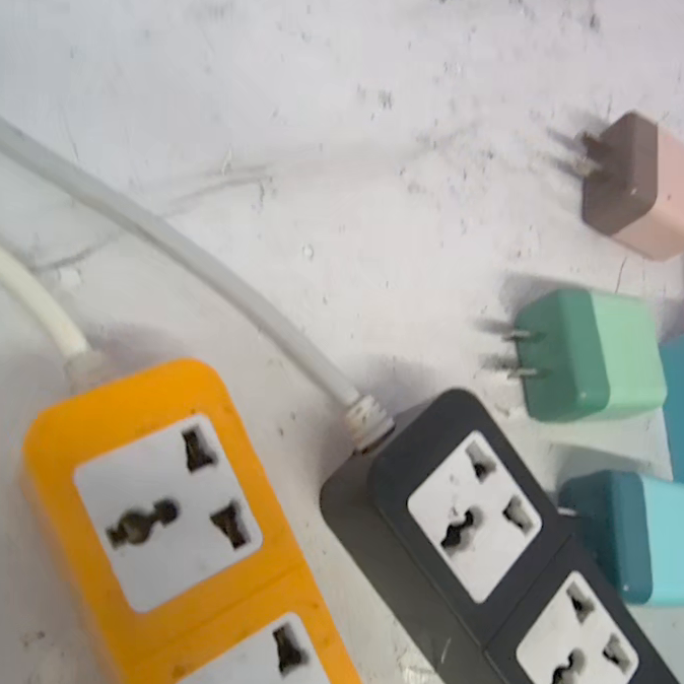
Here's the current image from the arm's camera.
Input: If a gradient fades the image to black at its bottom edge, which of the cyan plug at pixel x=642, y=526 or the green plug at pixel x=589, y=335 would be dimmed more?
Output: the cyan plug
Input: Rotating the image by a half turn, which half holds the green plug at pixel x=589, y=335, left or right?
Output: left
